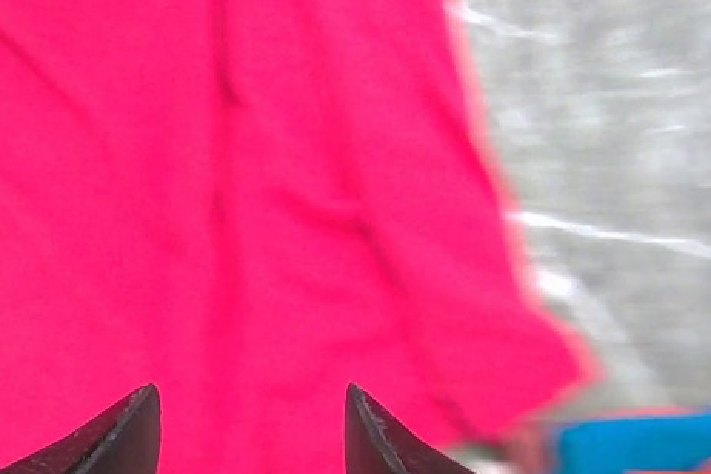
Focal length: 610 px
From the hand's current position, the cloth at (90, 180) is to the left.
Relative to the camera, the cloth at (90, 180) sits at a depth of 25 centimeters.
